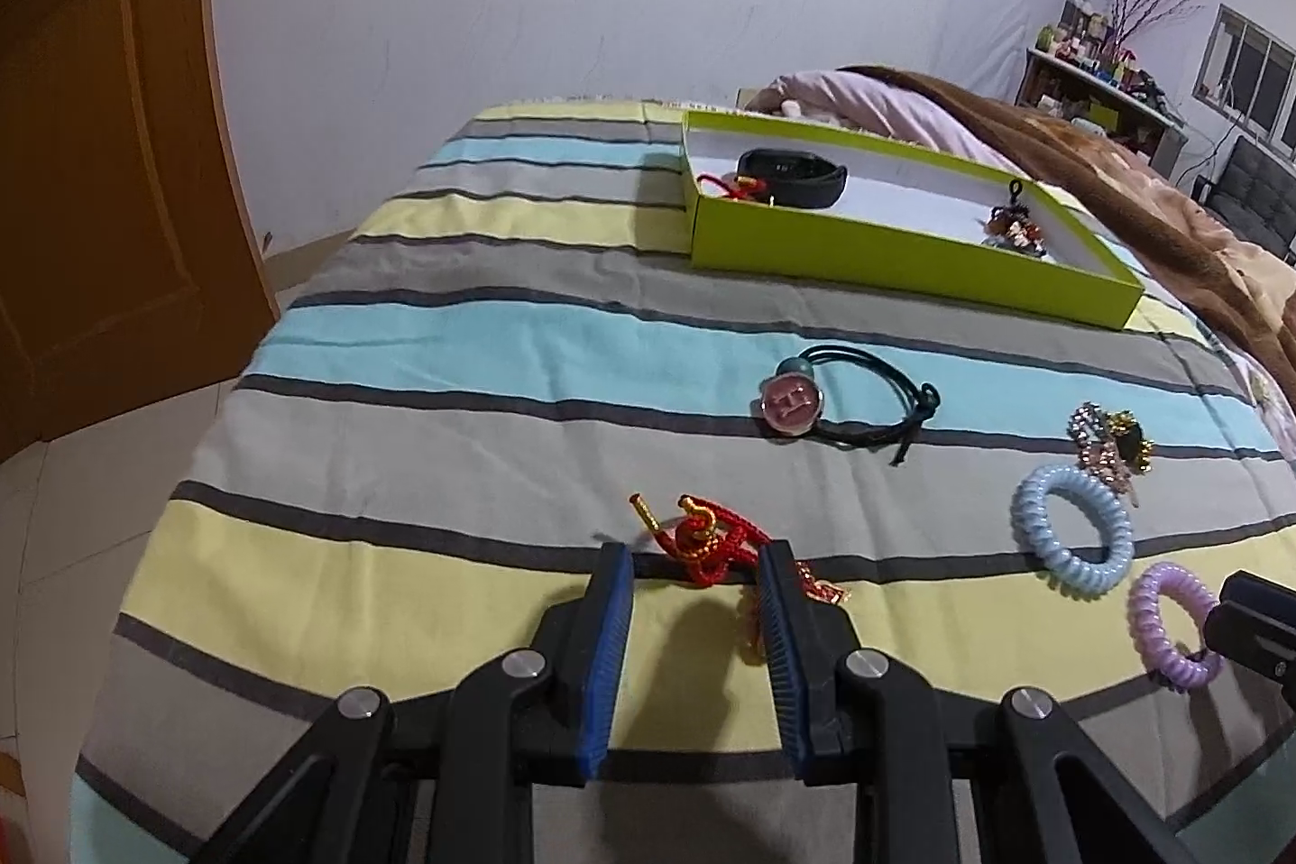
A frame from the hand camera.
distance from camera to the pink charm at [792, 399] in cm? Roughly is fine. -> 18 cm
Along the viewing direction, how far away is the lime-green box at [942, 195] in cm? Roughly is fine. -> 36 cm
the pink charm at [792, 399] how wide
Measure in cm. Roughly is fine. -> 2 cm
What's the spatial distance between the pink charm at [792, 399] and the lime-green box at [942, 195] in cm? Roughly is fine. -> 29 cm
